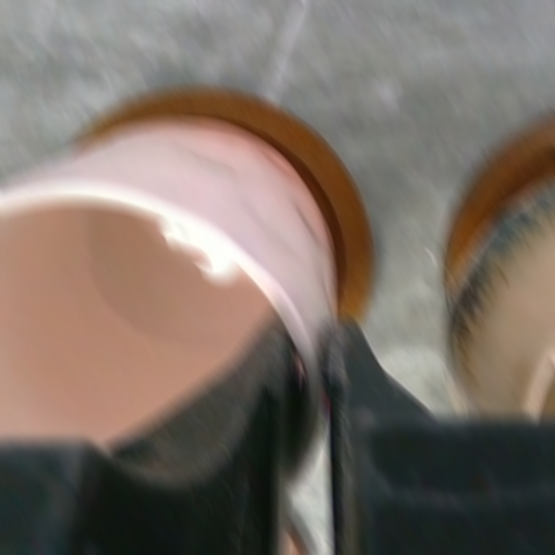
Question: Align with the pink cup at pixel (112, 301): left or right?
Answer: Left

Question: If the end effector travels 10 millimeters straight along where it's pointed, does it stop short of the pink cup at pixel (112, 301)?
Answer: Yes

